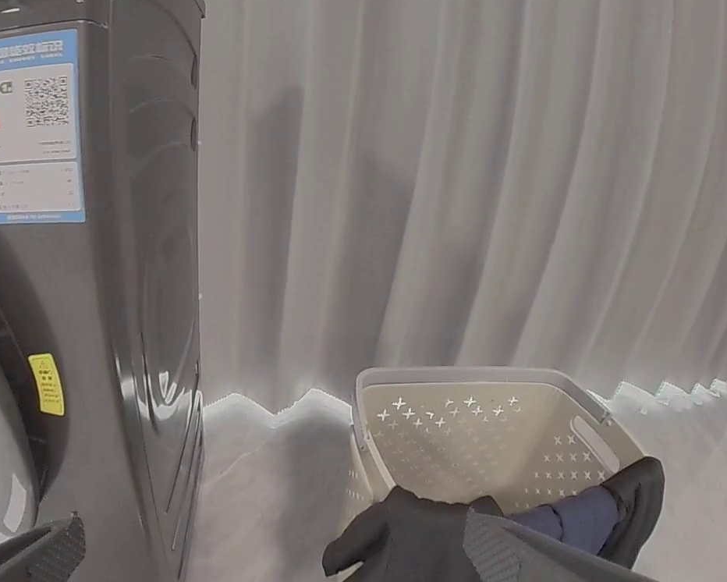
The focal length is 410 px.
Measured in 3D, the distance from the point at x=313, y=16 to the point at x=448, y=381 is 63 centimetres.
The estimated depth of the point at x=554, y=110 from the camera is 86 centimetres.
The 3D distance between the point at x=118, y=105 and the point at x=554, y=110 comes to 91 centimetres.
The point at x=313, y=16 is at a depth of 62 centimetres.
